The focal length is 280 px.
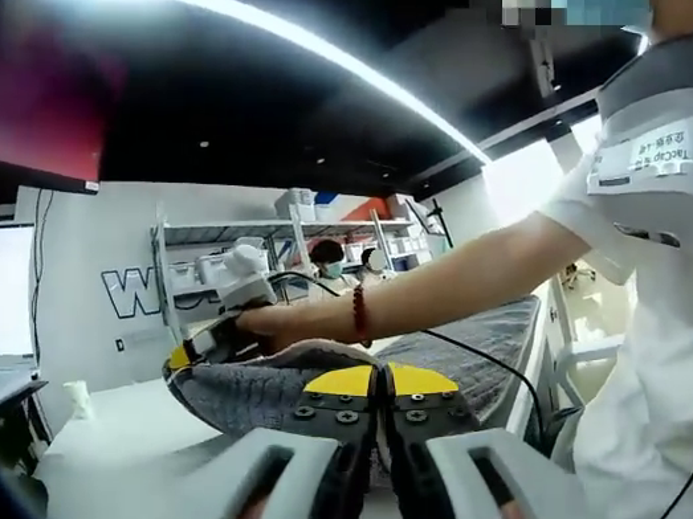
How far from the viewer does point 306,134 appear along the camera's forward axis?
311.7 cm

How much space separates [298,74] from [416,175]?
3501 mm

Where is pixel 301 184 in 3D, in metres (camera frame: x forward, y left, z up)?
(4.062, 0.688, 1.105)

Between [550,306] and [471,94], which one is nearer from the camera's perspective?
[550,306]

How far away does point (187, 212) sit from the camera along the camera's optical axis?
109.02 inches

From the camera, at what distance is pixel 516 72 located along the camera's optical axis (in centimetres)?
263.4

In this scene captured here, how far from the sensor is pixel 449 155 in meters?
4.768

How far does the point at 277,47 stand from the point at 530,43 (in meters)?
2.918

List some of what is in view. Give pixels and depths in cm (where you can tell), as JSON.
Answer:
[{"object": "grey knit towel", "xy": [490, 380], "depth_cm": 26.0}, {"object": "white table", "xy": [122, 440]}, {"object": "white shirt", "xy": [692, 321]}]

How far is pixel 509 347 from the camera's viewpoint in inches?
12.87

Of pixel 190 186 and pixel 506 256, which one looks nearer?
pixel 506 256

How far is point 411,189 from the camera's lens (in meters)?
5.691

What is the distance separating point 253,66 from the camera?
6.483 feet

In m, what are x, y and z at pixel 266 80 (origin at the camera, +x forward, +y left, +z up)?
(2.172, 0.798, 1.653)

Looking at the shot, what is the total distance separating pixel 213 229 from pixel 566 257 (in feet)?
8.926

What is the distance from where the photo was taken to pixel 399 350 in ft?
1.814

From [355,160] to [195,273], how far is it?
9.249ft

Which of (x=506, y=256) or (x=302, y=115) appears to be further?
(x=302, y=115)
